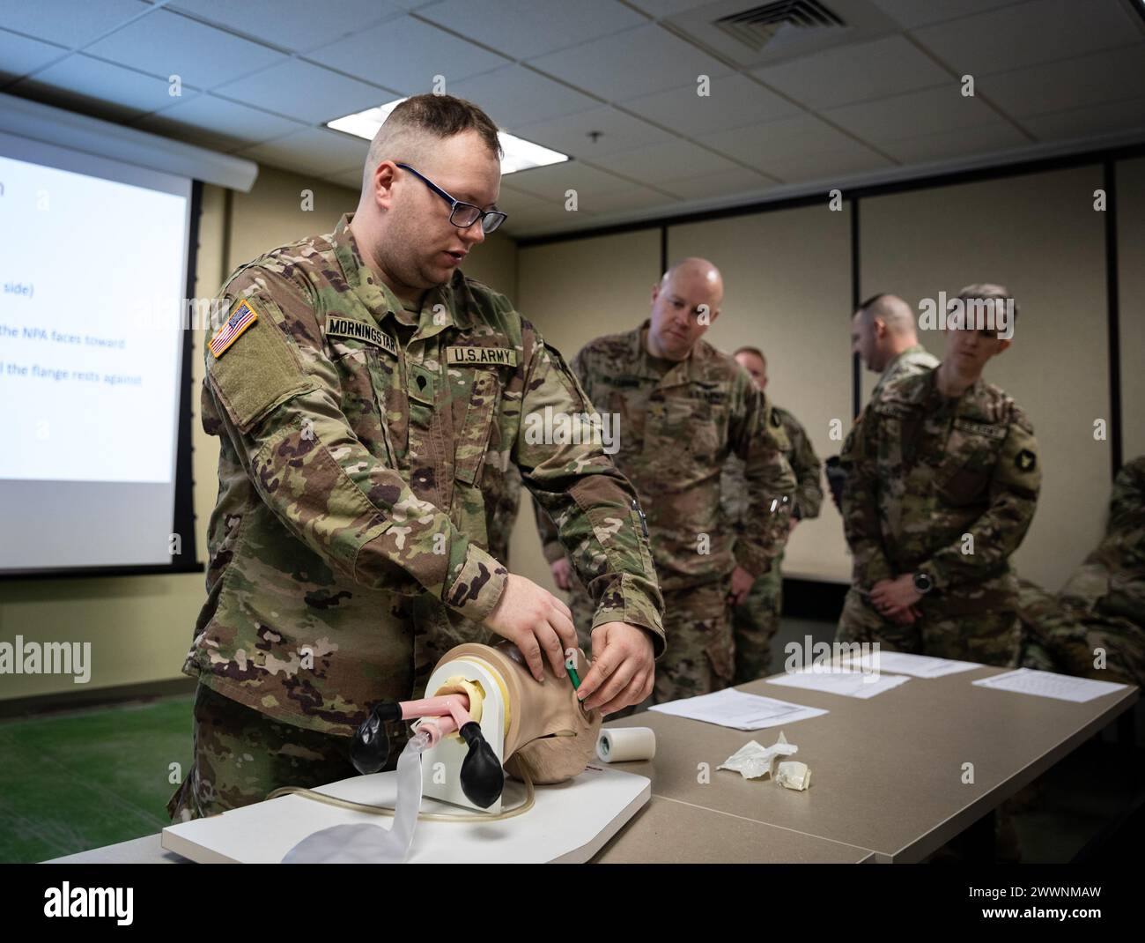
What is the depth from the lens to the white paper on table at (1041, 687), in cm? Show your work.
Opposite edges: (973, 682), (1127, 688)
Actual size parallel to the image plane ≈ 35.0 cm
Apparent size = √((1127 − 973)² + (688 − 682)²) = 154 px
Focal length ≈ 950 px
Depth = focal length × actual size / apparent size = 950 × 35.0 / 154 = 215.9 cm
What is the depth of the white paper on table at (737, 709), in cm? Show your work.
Opposite edges: (649, 709), (827, 712)
Actual size parallel to the image plane ≈ 33.5 cm
Apparent size = √((827 − 649)² + (712 − 709)²) = 178 px
Depth = focal length × actual size / apparent size = 950 × 33.5 / 178 = 178.8 cm
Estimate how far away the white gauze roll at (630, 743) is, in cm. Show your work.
Opposite edges: (596, 746), (656, 743)
Actual size parallel to the image plane ≈ 8.8 cm
Apparent size = √((656 − 596)² + (746 − 743)²) = 60 px
Depth = focal length × actual size / apparent size = 950 × 8.8 / 60 = 139.3 cm
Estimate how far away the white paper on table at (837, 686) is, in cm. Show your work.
Opposite edges: (767, 682), (908, 679)
Actual size parallel to the image plane ≈ 31.4 cm
Apparent size = √((908 − 767)² + (682 − 679)²) = 141 px
Depth = focal length × actual size / apparent size = 950 × 31.4 / 141 = 211.6 cm
